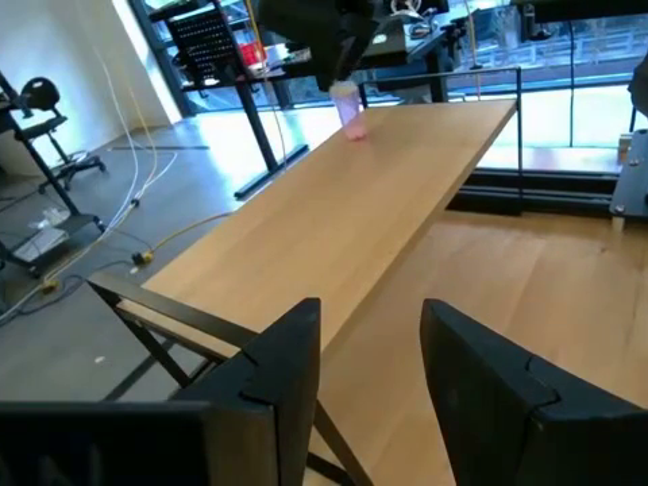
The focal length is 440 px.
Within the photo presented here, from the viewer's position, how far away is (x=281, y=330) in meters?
0.086

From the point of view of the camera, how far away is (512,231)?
1.709 ft

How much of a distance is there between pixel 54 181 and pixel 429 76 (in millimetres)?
2869

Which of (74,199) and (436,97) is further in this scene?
(74,199)

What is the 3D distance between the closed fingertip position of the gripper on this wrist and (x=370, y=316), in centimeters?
37.0

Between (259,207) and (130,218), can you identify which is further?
(130,218)

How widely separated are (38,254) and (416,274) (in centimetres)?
299.8

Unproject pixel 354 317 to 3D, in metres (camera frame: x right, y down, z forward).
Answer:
(0.019, 0.047, 0.272)

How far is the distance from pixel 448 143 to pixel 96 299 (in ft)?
8.068

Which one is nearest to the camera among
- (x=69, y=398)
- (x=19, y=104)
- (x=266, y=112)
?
(x=69, y=398)

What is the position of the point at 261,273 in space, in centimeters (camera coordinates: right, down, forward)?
(-4.8, 2.3, 33.4)

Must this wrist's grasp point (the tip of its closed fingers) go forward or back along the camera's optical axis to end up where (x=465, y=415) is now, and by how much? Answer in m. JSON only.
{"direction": "back", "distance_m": 0.033}

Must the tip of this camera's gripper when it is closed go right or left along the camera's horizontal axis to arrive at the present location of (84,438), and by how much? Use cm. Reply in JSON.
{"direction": "left", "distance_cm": 3.2}

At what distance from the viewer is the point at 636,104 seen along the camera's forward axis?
43.1 cm

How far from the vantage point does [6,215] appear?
3.721m

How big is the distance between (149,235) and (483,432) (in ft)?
9.931

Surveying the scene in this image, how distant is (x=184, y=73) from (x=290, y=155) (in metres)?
1.042

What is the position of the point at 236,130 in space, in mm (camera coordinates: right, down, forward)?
(-849, -1100, 4287)

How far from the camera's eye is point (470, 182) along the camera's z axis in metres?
0.612

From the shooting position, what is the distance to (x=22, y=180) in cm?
438.8

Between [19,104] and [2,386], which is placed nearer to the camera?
[2,386]

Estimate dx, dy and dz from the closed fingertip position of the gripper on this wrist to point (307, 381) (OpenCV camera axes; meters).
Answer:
(-0.016, 0.006, -0.026)

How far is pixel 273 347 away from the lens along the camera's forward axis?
0.077 meters

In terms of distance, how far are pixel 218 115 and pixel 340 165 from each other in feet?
16.013

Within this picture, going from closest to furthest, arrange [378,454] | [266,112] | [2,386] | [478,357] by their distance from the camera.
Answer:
1. [478,357]
2. [378,454]
3. [2,386]
4. [266,112]

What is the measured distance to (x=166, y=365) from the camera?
40.4cm

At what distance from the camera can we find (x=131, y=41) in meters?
4.398
